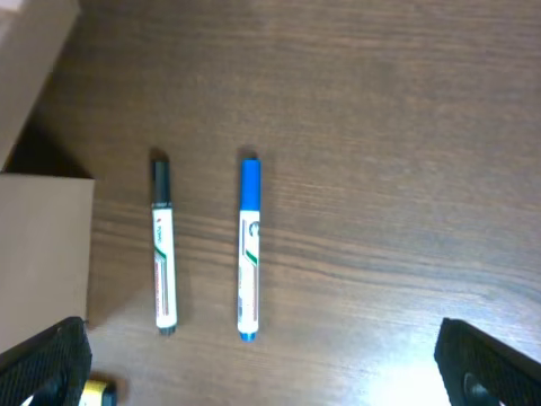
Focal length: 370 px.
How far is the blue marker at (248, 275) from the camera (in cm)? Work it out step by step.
Real size ≈ 14.0 cm
Edges: (247, 341), (250, 159)
Size in the image = √((250 - 247)² + (341 - 159)²) = 182 px
Depth = focal length × real size / size in the image = 370 × 14.0 / 182 = 28.5 cm
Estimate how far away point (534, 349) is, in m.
0.270
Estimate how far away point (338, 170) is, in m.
0.281
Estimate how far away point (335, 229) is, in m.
0.283
